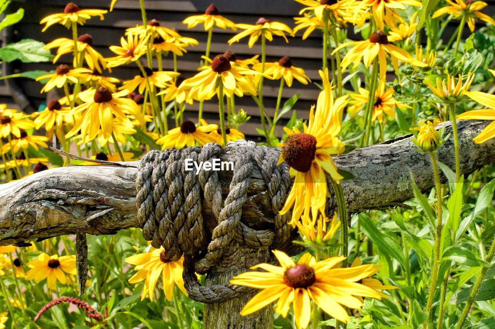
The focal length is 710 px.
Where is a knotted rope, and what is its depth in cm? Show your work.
Pixel: (185, 208)
Endpoints: (137, 210), (289, 213)
Size in the image = √((289 - 137)² + (213 - 210)²) = 152 px
Actual size ≈ 18.8 cm
Distance from the camera = focal length × actual size / size in the image = 710 × 18.8 / 152 = 87.8 cm
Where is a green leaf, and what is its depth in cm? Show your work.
Pixel: (381, 239)
Endpoints: (358, 215), (405, 267)
Size in the image = √((405 - 358)² + (267 - 215)²) = 70 px
Actual size ≈ 10.9 cm
Distance from the camera = focal length × actual size / size in the image = 710 × 10.9 / 70 = 110.6 cm
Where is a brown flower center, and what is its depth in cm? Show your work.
Pixel: (300, 151)
Endpoints: (297, 170), (302, 133)
Size in the image = √((302 - 297)² + (170 - 133)²) = 37 px
Actual size ≈ 4.1 cm
Distance from the camera = focal length × actual size / size in the image = 710 × 4.1 / 37 = 78.7 cm
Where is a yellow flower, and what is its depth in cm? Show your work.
Pixel: (313, 155)
Endpoints: (294, 225), (326, 69)
Size in the image = √((326 - 294)² + (225 - 69)²) = 159 px
Actual size ≈ 17.5 cm
Distance from the camera = focal length × actual size / size in the image = 710 × 17.5 / 159 = 78.1 cm
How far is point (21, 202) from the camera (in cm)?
87.4
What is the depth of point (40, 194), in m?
0.88
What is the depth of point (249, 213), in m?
0.90
